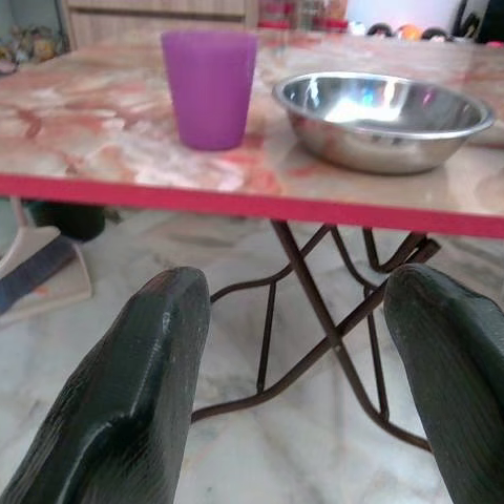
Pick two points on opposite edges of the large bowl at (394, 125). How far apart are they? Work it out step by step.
True size ≈ 13.5 cm
Edge pixels: (287, 115), (477, 134)
Apparent size = sqrt((477 - 287)^2 + (134 - 115)^2) = 191 px
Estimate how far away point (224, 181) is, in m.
0.296
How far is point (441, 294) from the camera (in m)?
0.079
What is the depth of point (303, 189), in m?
0.291
